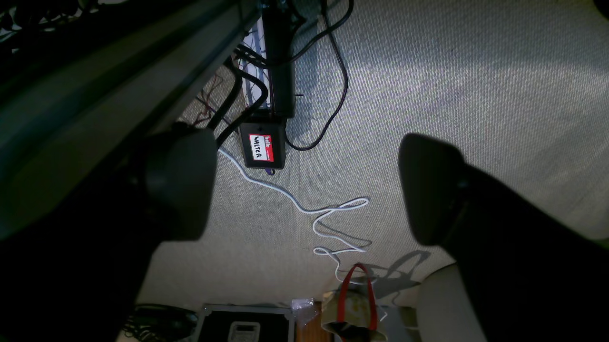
For the spot at pixel (296, 73) and the spot at pixel (511, 153), which is farther from the camera?
A. the spot at pixel (296, 73)
B. the spot at pixel (511, 153)

B

Which one is farther, camera-wise: the spot at pixel (439, 108) or the spot at pixel (497, 55)?
A. the spot at pixel (497, 55)
B. the spot at pixel (439, 108)

B

Along the viewing direction, how far away is the spot at pixel (365, 111)?
A. 669 millimeters
B. 966 millimeters
C. 321 millimeters
D. 464 millimeters

A

Depth of the spot at pixel (343, 124) from the viewer?
A. 360 millimeters
B. 698 millimeters
C. 1352 millimeters

B

Work out how far the spot at pixel (455, 97) is from the camera's viewpoint.
A. 983 millimeters
B. 1532 millimeters
C. 2388 millimeters
D. 630 millimeters

D

Taking depth into account, what's the distance between the spot at pixel (439, 108) and the spot at pixel (497, 55)?
A. 32 millimeters
B. 54 millimeters
C. 154 millimeters
D. 91 millimeters

C

